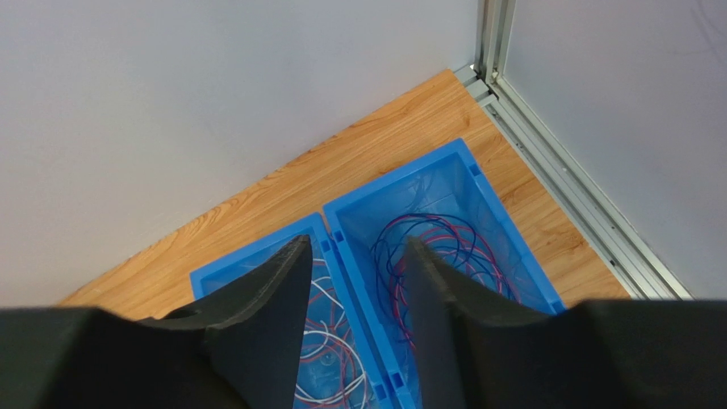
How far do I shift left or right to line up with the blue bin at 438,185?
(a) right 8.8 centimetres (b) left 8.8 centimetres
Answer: a
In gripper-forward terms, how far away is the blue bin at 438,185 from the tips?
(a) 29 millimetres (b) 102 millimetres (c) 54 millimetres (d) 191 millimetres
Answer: d
